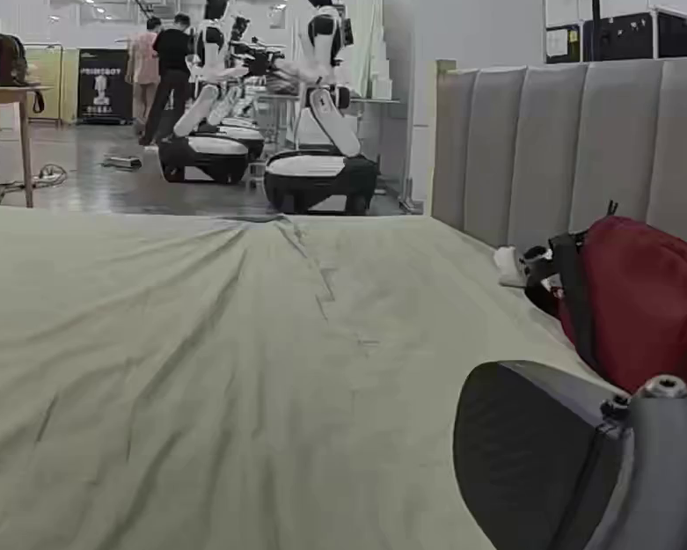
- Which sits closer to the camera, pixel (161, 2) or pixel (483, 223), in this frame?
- pixel (483, 223)
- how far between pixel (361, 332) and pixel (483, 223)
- 496 mm
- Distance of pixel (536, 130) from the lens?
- 850 mm
